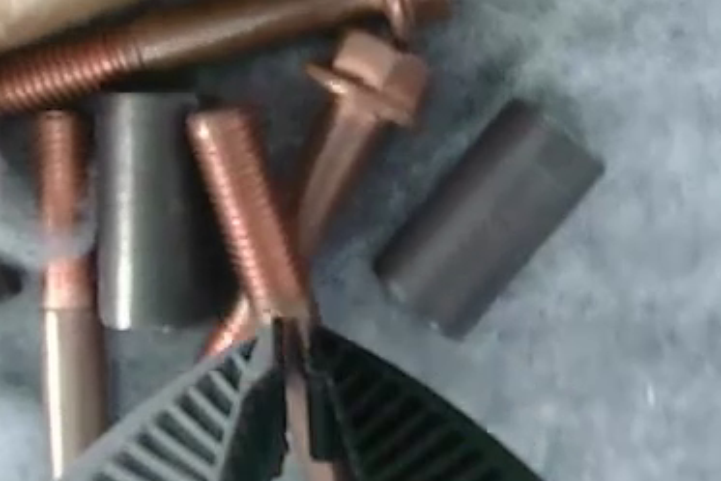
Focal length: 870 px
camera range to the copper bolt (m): 0.133
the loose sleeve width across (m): 0.019
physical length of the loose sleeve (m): 0.038
